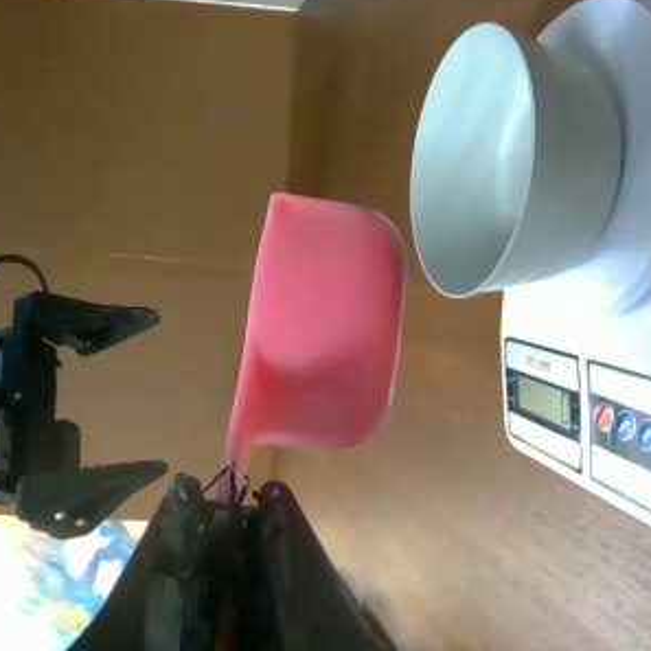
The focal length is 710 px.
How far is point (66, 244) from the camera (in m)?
1.096
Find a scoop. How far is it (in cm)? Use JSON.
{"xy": [314, 327], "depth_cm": 10.8}
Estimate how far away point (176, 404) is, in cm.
111.8
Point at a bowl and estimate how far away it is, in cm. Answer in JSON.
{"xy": [500, 158], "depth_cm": 36.4}
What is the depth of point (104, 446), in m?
1.105
